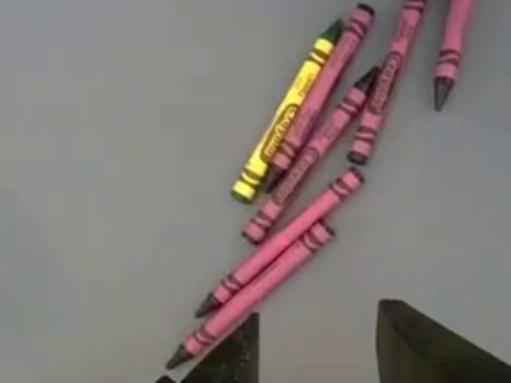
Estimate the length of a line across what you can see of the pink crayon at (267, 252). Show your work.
True size ≈ 9.3 cm
Endpoints: (195, 315), (358, 173)
Apparent size = sqrt((358 - 195)^2 + (315 - 173)^2) = 216 px
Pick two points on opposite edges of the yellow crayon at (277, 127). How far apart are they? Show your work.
True size ≈ 9.0 cm
Endpoints: (239, 199), (336, 20)
Apparent size = sqrt((336 - 239)^2 + (199 - 20)^2) = 204 px
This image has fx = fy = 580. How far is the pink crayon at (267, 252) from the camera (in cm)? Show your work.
Depth = focal length * true size / apparent size = 580 * 9.3 / 216 = 25.0 cm
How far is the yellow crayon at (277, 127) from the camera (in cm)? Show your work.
Depth = focal length * true size / apparent size = 580 * 9.0 / 204 = 25.6 cm
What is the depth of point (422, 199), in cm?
23.9
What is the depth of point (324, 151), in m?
0.246
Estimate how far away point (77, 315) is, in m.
0.271
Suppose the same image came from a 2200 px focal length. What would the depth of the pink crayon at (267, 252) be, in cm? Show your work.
Depth = focal length * true size / apparent size = 2200 * 9.3 / 216 = 94.7 cm
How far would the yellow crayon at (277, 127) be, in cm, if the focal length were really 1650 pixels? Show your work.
Depth = focal length * true size / apparent size = 1650 * 9.0 / 204 = 72.8 cm
